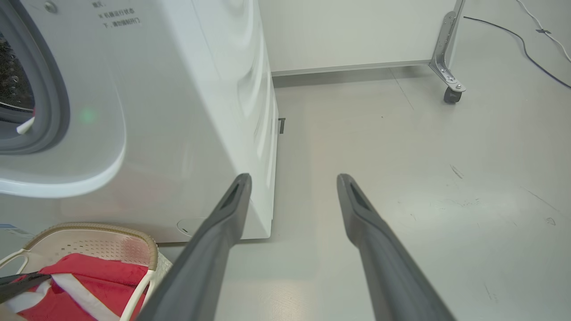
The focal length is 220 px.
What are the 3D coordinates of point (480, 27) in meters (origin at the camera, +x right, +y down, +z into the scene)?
(1.026, -0.762, 1.070)

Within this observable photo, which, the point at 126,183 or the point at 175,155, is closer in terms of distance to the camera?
the point at 175,155

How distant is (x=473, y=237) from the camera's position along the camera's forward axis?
1.395 feet

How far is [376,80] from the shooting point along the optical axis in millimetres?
849

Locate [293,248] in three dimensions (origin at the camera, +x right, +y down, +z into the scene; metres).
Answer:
(0.024, 0.155, 0.467)

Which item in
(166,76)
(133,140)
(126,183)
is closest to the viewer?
(166,76)

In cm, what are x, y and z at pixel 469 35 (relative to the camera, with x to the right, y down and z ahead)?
(91.3, -67.8, 101.6)

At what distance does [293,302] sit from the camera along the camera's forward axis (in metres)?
0.400

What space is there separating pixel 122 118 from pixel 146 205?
176mm

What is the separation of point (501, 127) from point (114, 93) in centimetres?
89.5

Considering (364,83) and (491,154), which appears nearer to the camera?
(491,154)

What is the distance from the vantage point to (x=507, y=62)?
0.829 meters

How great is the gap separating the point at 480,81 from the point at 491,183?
1.633 ft

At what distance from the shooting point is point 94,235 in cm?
41.0

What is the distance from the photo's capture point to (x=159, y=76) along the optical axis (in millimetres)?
189

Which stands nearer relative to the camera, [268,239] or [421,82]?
[268,239]

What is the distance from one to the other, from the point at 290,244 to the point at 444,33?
2.758ft

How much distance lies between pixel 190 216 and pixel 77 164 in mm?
175

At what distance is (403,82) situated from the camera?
818 mm

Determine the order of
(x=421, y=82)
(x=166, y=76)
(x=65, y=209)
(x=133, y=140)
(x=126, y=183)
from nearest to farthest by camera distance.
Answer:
(x=166, y=76), (x=133, y=140), (x=126, y=183), (x=65, y=209), (x=421, y=82)

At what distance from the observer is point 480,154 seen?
21.86 inches

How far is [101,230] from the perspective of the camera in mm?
393

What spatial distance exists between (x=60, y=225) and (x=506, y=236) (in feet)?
2.842
